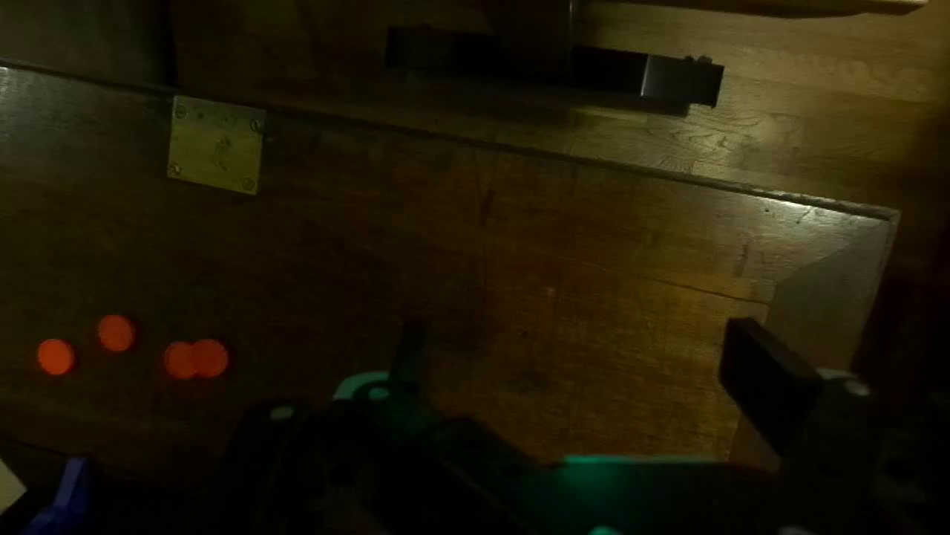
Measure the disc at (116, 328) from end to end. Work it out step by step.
Physical span ≈ 3.2 cm
Edges: (116, 315), (116, 351)
Span in pixels = 351 - 315 = 36 px
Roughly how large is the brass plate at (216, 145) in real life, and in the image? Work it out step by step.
Physical span ≈ 6.6 cm
Edges: (208, 186), (223, 102)
Span in pixels = sqrt((223 - 208)^2 + (186 - 102)^2) = 85 px
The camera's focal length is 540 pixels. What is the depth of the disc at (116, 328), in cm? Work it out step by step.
Depth = focal length * physical span / span in pixels = 540 * 3.2 / 36 = 48.0 cm
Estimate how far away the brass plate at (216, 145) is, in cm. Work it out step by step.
Depth = focal length * physical span / span in pixels = 540 * 6.6 / 85 = 41.9 cm
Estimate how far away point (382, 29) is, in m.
1.12
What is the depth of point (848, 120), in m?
0.97
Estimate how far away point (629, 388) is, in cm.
40.3
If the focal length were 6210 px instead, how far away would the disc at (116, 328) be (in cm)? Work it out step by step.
Depth = focal length * physical span / span in pixels = 6210 * 3.2 / 36 = 552.0 cm
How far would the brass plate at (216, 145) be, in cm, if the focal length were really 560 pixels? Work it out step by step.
Depth = focal length * physical span / span in pixels = 560 * 6.6 / 85 = 43.5 cm
